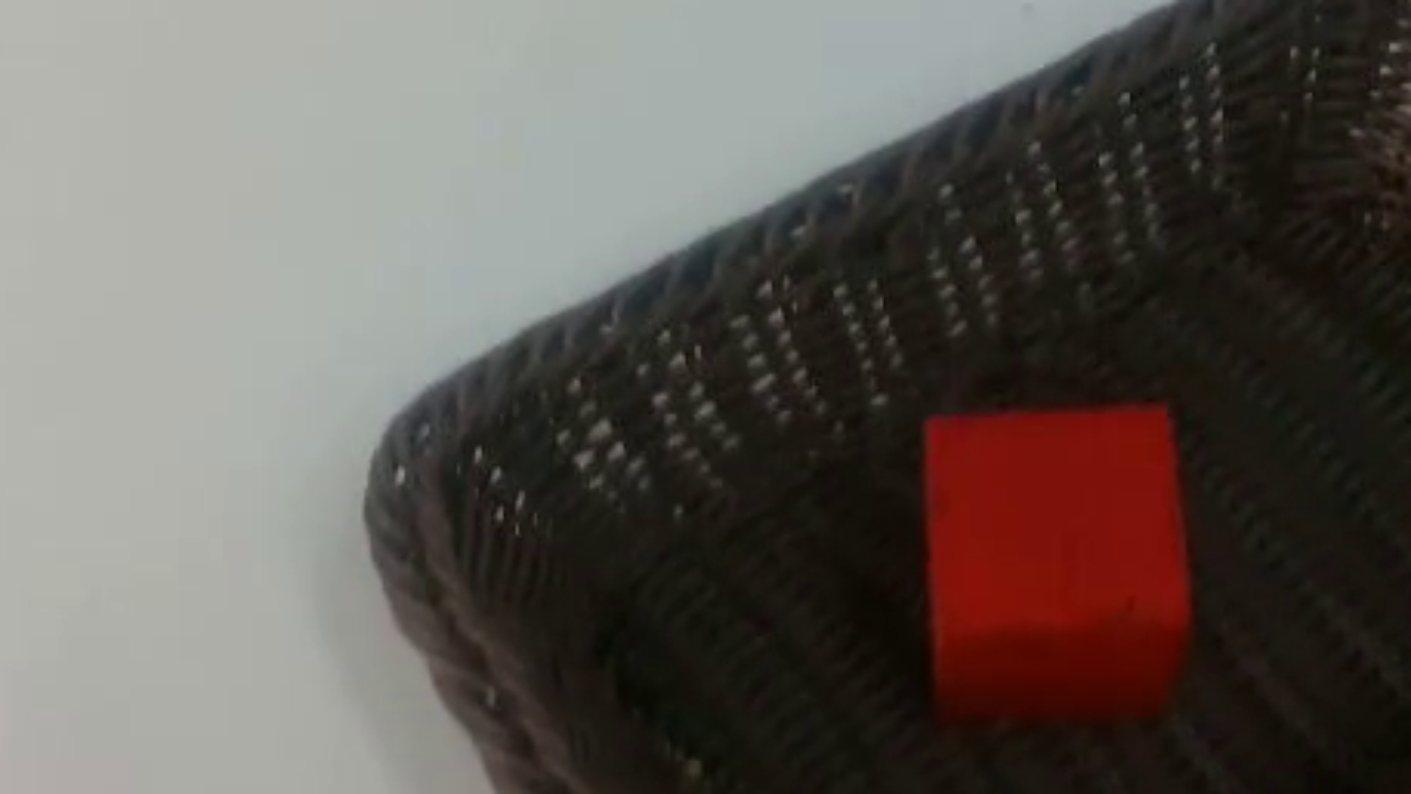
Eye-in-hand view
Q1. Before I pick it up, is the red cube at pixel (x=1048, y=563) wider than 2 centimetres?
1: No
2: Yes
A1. 2

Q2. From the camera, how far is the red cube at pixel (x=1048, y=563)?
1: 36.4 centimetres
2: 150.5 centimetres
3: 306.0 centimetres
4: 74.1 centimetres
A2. 1

